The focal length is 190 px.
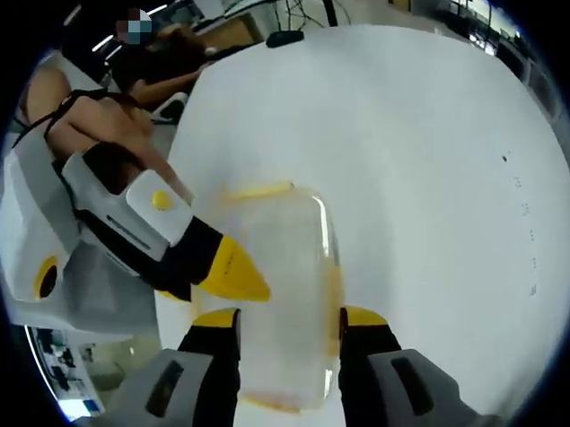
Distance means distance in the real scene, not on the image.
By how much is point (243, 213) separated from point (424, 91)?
0.345 m

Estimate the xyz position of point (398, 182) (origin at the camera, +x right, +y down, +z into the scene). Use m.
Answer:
(0.125, -0.035, 0.183)

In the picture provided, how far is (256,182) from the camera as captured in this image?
23.6 cm

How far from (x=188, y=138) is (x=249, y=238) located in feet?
0.813

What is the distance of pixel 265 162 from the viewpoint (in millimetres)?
239

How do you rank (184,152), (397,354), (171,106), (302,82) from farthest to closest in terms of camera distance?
(171,106) > (184,152) > (302,82) > (397,354)

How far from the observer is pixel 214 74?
0.382 m

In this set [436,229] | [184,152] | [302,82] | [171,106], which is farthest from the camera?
[171,106]

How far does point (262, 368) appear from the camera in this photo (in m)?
0.170

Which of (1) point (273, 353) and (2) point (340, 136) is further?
(2) point (340, 136)

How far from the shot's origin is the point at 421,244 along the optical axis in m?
0.159

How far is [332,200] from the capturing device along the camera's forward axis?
0.201 m

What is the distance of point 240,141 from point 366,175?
0.185 meters

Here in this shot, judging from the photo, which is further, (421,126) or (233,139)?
(233,139)

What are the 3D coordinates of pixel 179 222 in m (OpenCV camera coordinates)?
(-0.039, 0.003, 0.062)

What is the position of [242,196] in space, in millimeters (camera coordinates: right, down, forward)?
(-53, -22, 236)

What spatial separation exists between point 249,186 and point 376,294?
194 millimetres

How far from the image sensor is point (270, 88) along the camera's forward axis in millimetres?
286

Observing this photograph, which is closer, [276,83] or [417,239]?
[417,239]

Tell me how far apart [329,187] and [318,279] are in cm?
10.0

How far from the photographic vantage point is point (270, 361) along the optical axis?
17.0 cm

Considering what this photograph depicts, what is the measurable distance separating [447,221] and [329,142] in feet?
0.557

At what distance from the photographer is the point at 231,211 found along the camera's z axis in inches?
9.28
